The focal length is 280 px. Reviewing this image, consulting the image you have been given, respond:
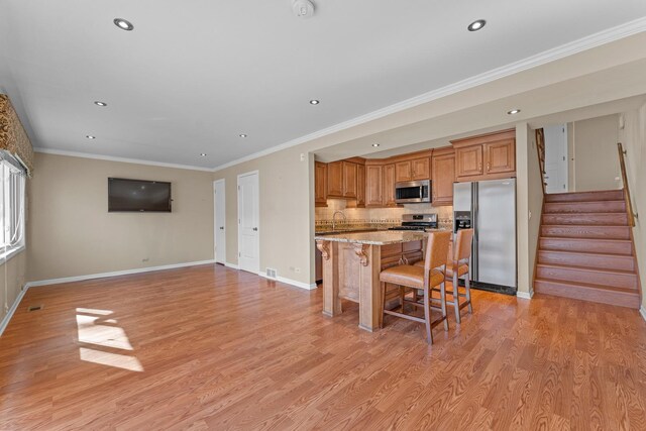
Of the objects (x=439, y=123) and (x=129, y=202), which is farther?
(x=129, y=202)

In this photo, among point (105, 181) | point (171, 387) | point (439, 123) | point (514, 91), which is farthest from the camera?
point (105, 181)

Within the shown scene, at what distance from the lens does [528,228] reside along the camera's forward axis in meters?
3.88

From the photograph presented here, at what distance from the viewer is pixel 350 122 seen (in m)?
3.84

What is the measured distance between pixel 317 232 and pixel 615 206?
497 centimetres

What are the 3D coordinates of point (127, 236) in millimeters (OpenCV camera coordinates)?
(-4214, 457, 5984)

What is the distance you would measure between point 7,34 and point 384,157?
5.42 m

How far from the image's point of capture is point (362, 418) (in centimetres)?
167

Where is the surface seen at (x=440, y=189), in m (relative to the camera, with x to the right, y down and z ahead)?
(2.22, -0.49, 5.23)

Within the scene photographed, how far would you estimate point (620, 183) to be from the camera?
5660mm

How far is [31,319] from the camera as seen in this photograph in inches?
131

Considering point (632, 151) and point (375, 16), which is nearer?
point (375, 16)

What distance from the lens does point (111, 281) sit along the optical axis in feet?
17.5

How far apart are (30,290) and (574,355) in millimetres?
7393

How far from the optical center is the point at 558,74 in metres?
2.25

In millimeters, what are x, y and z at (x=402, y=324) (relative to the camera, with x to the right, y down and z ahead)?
(870, 1197, 3045)

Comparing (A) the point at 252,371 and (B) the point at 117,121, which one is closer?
(A) the point at 252,371

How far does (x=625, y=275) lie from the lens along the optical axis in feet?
11.9

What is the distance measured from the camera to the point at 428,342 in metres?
2.58

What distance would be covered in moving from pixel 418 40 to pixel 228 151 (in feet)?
14.0

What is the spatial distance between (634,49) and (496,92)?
33.5 inches

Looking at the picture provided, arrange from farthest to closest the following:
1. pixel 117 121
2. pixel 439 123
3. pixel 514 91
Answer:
pixel 117 121 > pixel 439 123 > pixel 514 91

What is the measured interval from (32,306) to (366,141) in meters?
5.16
